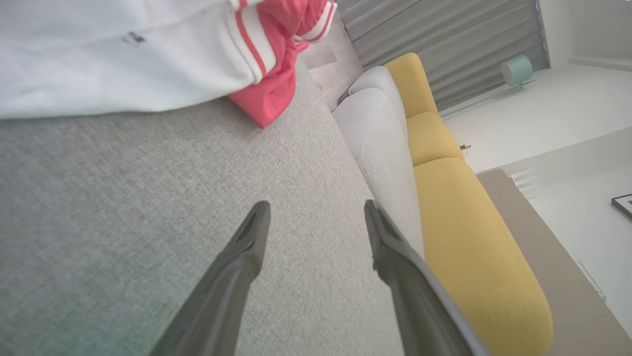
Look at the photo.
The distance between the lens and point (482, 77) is 309.7 cm.
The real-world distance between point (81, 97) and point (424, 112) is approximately 290.8 cm.
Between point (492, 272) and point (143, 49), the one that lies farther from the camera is point (492, 272).
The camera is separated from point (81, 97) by 9.3 cm.
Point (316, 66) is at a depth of 157.4 cm.
